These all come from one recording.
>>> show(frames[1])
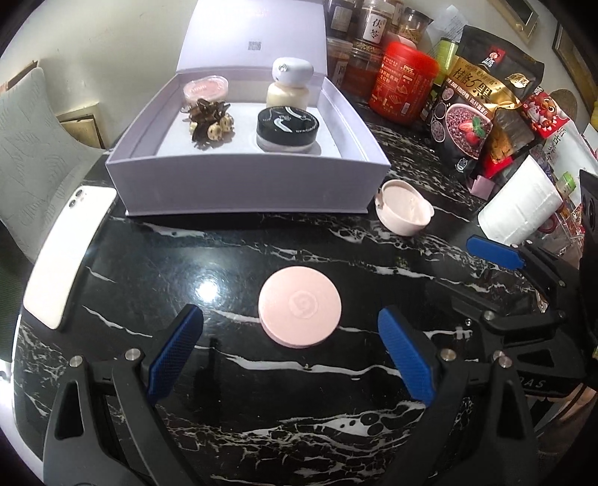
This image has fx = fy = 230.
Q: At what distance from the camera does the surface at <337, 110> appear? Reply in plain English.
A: The depth is 25.4 cm.
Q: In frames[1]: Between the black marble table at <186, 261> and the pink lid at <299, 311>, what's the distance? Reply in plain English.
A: The distance is about 9.1 cm.
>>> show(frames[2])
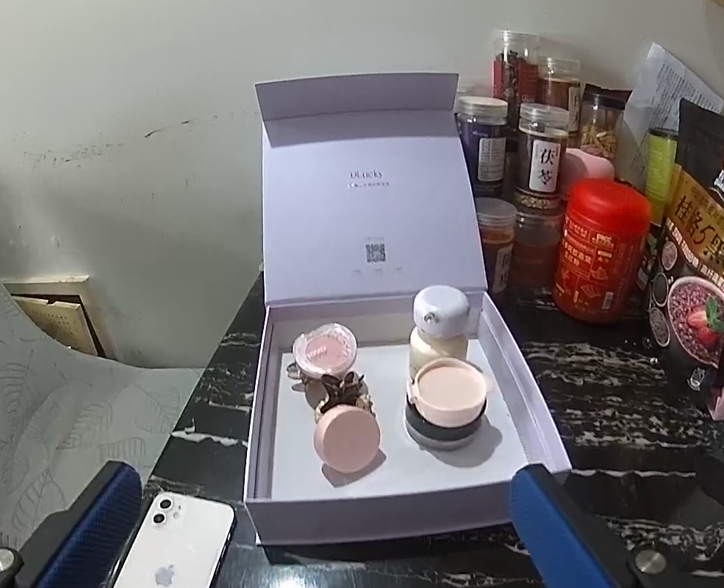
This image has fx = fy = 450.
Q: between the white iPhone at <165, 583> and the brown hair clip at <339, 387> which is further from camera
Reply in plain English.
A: The brown hair clip is further away.
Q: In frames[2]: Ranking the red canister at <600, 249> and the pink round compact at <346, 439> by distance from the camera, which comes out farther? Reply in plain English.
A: the red canister
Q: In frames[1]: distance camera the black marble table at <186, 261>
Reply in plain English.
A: Depth: 15.8 cm.
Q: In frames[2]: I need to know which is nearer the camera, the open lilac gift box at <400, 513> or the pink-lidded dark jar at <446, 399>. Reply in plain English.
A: The open lilac gift box sits closer.
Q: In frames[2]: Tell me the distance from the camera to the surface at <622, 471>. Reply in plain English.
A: Its depth is about 32.4 cm.
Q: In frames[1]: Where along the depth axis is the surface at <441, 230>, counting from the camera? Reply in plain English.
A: Around 22.3 cm.
